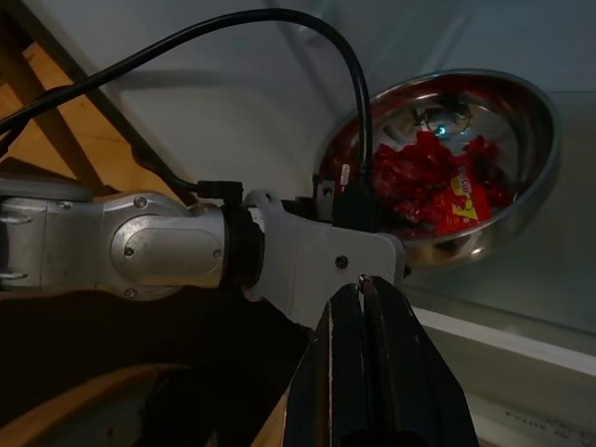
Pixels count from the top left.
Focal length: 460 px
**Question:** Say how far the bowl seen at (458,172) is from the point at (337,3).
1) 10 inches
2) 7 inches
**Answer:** 2

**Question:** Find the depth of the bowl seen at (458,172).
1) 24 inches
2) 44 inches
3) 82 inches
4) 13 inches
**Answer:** 4

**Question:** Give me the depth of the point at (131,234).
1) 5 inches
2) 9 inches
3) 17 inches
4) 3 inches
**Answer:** 2

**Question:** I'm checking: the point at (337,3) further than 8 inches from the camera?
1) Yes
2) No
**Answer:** 1

